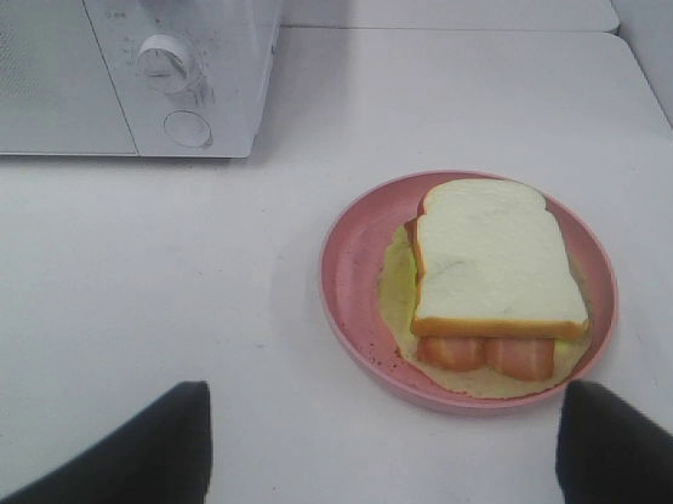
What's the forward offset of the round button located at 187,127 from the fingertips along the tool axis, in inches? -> 15.7 inches
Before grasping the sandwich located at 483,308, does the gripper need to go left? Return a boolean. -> false
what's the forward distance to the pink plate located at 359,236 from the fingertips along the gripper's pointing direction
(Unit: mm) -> 344 millimeters
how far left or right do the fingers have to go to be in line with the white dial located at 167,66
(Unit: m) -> left: 0.146 meters
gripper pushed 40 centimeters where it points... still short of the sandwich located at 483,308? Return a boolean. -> false
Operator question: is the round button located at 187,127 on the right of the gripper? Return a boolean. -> false
